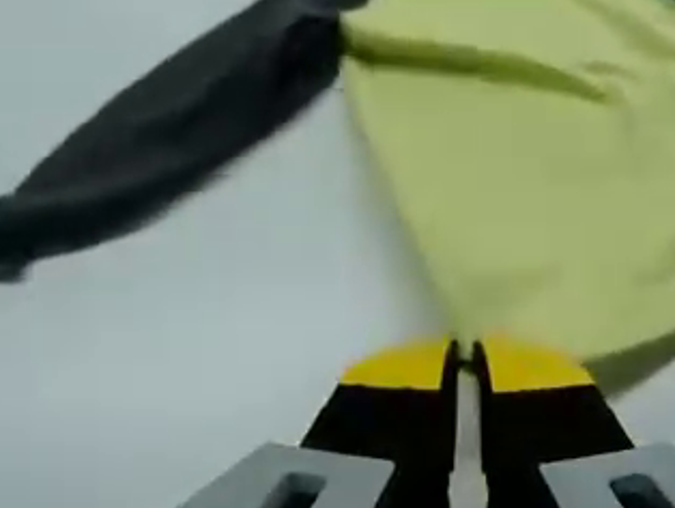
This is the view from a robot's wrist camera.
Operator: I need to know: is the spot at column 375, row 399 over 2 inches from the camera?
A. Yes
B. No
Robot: A
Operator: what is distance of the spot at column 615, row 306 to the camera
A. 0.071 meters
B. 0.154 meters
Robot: B
